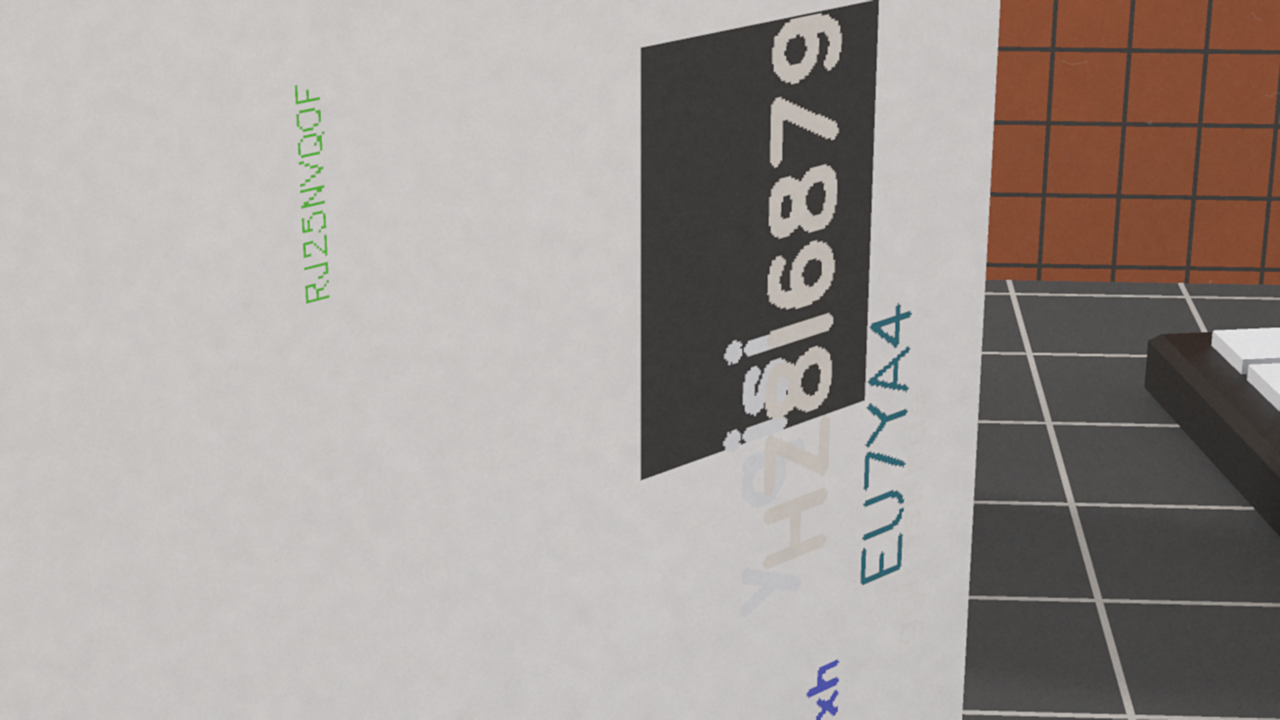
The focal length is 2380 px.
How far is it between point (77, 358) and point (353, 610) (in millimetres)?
32

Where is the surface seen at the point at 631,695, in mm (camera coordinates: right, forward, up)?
(-1, 195, -28)

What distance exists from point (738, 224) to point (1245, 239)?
65.2 cm

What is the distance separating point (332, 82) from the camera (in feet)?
0.522

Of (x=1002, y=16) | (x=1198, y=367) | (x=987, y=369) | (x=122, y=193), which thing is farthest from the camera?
(x=1002, y=16)

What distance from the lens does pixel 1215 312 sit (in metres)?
0.524

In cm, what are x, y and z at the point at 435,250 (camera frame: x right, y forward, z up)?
(-1.5, 16.9, 0.8)

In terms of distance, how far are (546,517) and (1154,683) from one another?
0.666 feet

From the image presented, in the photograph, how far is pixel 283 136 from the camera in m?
0.157

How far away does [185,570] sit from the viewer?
0.161 metres

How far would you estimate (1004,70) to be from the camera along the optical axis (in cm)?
79.4

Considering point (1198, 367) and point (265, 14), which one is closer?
point (265, 14)

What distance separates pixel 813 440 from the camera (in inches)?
7.97

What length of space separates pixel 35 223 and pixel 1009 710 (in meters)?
0.236

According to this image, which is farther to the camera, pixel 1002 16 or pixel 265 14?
pixel 1002 16

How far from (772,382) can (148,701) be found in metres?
0.060

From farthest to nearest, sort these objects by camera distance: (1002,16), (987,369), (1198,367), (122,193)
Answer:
(1002,16) > (987,369) > (1198,367) > (122,193)

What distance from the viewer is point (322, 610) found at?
0.559 feet

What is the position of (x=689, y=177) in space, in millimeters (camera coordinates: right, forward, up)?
(4, 184, 14)

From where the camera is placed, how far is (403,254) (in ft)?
0.548

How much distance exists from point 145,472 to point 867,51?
71mm

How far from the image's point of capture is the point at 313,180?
0.160m

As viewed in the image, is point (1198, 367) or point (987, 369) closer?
point (1198, 367)
